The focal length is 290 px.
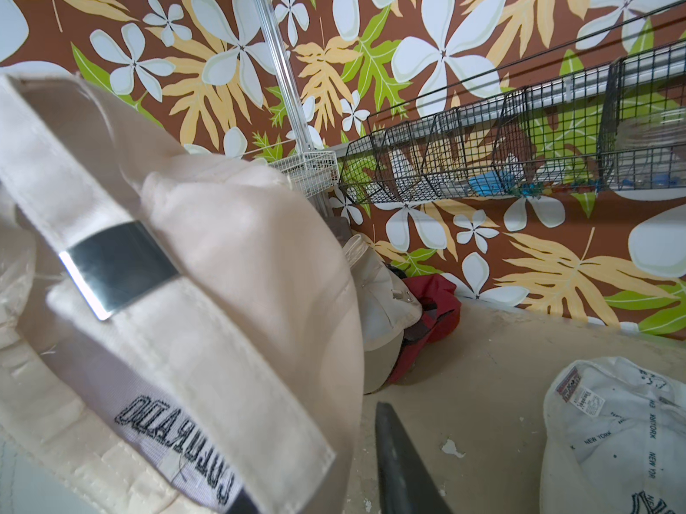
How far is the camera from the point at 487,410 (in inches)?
18.04

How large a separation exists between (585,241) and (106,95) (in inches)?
26.25

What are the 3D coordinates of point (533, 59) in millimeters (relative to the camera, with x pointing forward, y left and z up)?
(465, -297, 288)

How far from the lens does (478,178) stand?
485 millimetres

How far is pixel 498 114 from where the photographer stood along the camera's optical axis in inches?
19.76

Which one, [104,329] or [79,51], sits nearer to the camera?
[104,329]

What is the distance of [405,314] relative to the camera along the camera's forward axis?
60.6cm

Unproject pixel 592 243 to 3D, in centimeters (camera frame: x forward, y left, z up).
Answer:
(52.3, -43.4, 2.2)

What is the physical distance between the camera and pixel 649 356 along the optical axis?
463mm

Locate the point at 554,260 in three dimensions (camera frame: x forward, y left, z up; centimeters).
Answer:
(57.7, -40.6, -0.6)

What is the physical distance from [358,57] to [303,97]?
0.750 feet

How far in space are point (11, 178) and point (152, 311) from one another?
0.057 m

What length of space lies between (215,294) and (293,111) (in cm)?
90.0

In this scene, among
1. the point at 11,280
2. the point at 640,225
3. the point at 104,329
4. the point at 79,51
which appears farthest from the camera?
the point at 79,51

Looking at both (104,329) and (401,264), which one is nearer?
(104,329)

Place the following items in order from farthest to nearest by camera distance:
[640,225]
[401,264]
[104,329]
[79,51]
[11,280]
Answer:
[401,264] → [79,51] → [640,225] → [11,280] → [104,329]

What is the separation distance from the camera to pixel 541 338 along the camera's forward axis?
1.803 feet

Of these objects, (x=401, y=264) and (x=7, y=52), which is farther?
(x=401, y=264)

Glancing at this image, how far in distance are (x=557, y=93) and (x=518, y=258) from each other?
0.297m

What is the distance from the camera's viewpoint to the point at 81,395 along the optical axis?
0.514 feet

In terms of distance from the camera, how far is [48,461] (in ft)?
0.470

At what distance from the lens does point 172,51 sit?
0.664 m

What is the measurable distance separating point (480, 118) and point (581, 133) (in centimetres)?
14.9
